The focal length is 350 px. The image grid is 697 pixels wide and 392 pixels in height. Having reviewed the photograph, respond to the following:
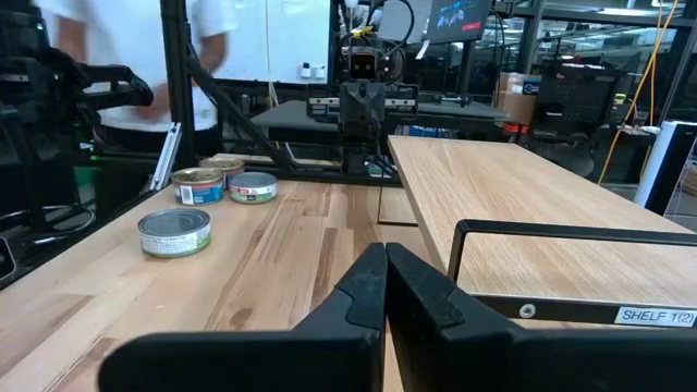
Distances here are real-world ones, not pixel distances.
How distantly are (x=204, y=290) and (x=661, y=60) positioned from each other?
416.6cm

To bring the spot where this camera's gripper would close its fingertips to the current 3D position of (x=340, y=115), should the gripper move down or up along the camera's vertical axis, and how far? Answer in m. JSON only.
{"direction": "up", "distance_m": 0.149}

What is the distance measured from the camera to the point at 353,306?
0.066 m

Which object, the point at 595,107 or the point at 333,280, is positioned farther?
the point at 595,107

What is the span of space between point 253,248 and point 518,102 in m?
2.212

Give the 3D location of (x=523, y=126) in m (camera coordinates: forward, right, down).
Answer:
(2.266, 1.078, -0.453)

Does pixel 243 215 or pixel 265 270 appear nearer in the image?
pixel 265 270

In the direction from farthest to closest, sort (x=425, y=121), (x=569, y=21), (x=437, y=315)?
(x=569, y=21)
(x=425, y=121)
(x=437, y=315)

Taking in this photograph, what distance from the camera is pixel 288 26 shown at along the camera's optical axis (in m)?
2.884

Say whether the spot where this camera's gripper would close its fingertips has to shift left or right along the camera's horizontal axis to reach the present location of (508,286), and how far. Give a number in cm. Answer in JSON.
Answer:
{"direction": "right", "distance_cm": 6.3}

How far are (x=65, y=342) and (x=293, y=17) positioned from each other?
3.020m

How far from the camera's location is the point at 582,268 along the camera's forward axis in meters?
0.192

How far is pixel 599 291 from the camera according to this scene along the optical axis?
0.562 feet

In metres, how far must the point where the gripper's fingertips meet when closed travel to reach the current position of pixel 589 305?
0.116

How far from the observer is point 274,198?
2.151ft

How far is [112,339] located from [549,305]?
1.133ft

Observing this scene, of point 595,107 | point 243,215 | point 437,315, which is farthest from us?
point 595,107

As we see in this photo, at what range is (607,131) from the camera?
2340 mm

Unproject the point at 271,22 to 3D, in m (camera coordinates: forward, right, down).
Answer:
(2.880, -0.687, -1.432)

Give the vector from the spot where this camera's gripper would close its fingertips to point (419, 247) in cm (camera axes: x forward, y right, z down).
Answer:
(40.5, 8.3, 5.5)

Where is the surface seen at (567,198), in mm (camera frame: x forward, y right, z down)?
(306, 185, 1)

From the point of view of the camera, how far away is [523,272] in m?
0.183

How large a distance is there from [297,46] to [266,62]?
0.306 metres

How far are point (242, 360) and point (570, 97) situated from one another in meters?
2.541

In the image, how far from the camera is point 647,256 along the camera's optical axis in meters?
0.210

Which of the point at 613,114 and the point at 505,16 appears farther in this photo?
the point at 613,114

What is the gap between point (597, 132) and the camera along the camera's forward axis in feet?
7.298
